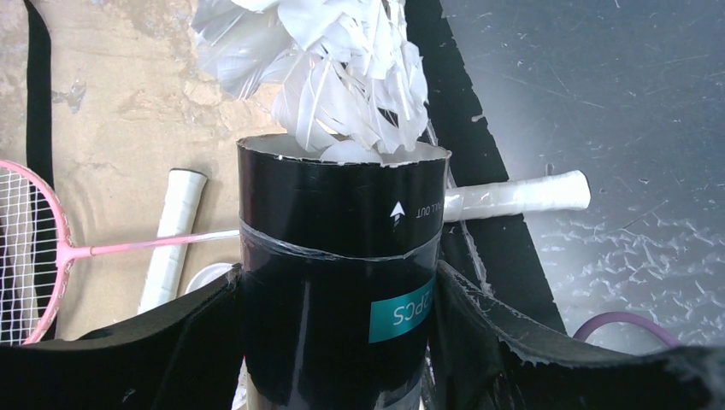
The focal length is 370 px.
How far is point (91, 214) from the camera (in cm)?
34.5
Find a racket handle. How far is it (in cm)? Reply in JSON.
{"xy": [555, 192], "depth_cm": 27.3}
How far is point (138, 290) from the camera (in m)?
0.33
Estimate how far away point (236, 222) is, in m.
0.33
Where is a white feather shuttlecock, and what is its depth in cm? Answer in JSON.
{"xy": [326, 47], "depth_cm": 9.5}
